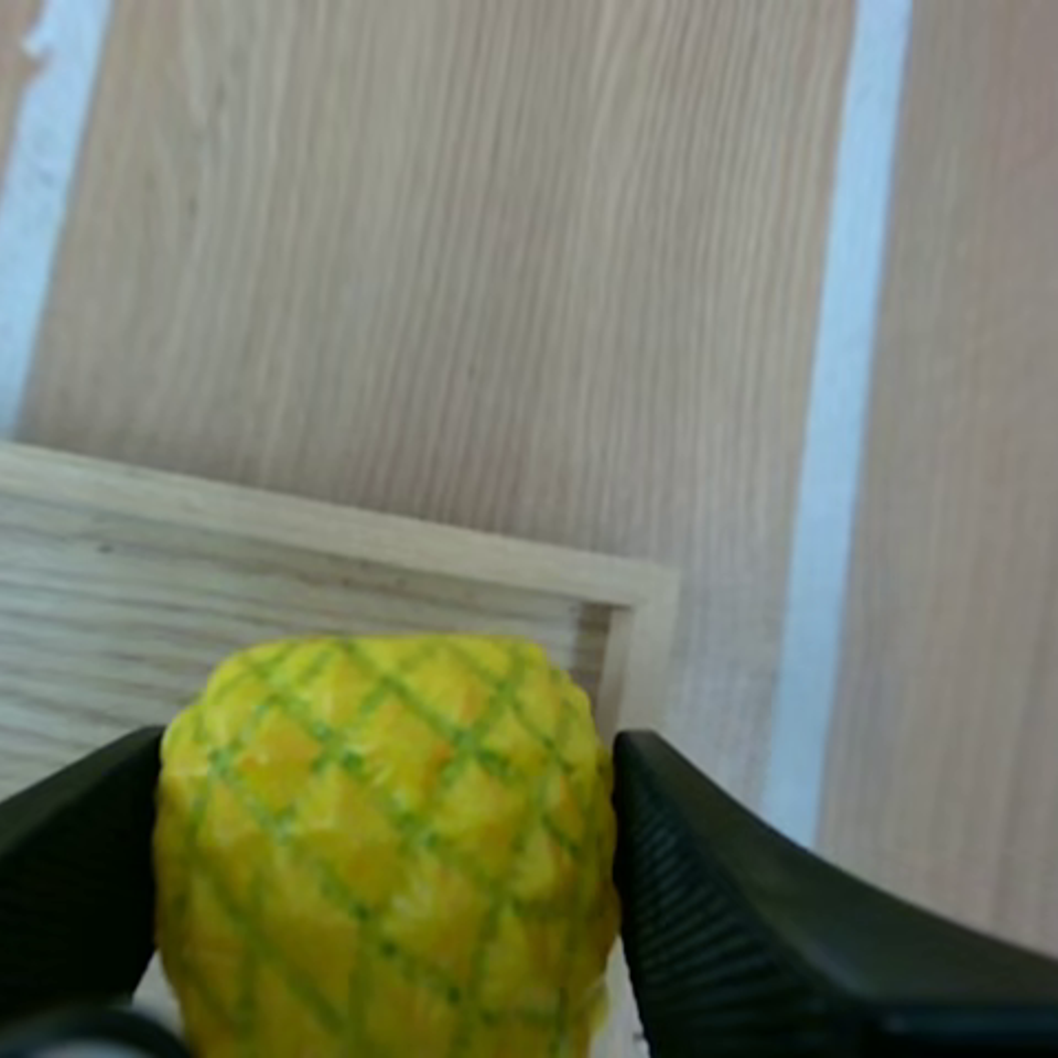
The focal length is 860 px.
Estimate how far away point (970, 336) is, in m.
0.179
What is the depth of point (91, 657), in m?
0.149
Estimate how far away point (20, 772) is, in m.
0.147
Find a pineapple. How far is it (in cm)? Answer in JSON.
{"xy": [389, 827], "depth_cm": 9.1}
